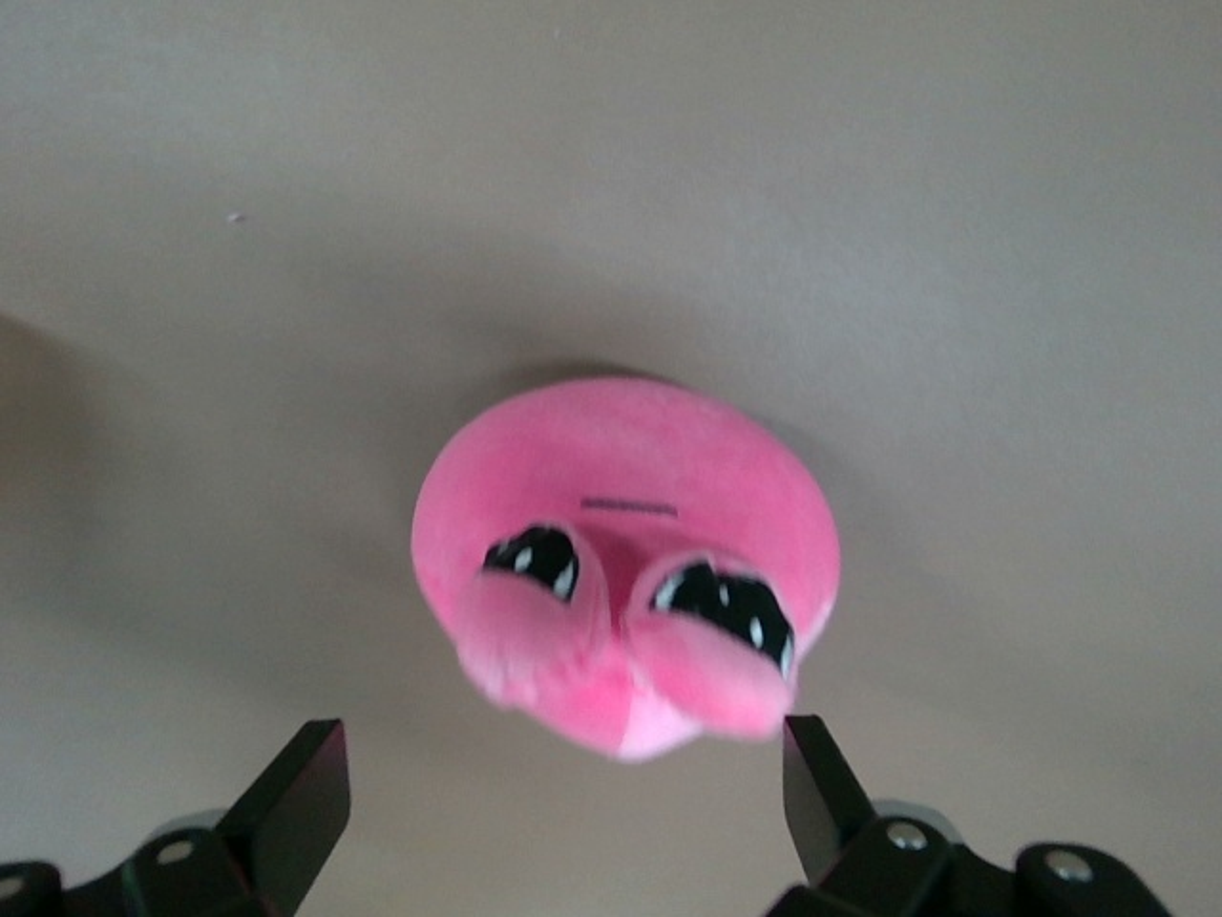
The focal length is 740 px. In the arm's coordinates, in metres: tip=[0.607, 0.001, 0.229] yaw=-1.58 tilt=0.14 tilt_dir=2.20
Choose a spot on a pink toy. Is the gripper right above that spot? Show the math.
Pink toy: pixel (625, 553)
Spot straight below the gripper: (595, 634)
Offset right in the picture ≈ 0.006 m
Offset up in the picture ≈ 0.012 m
Picture right, in the arm's axes = (cos(yaw), sin(yaw)) = (cos(-1.58), sin(-1.58)) = (-0.009, -1.000)
Picture up, in the arm's axes = (-sin(yaw), cos(yaw)) = (1.000, -0.009)
Move = offset right × picture right + offset up × picture up = 0.006 × (-0.009, -1.000) + 0.012 × (1.000, -0.009) = (0.012, -0.006) m
Target = tip + move = (0.607, 0.001) + (0.012, -0.006) = (0.619, -0.005) m
Length of the move = √(0.012² + (-0.006)²) = 0.013 m
Lined up (within 0.02 m)? 0.013 < 0.02, so yes
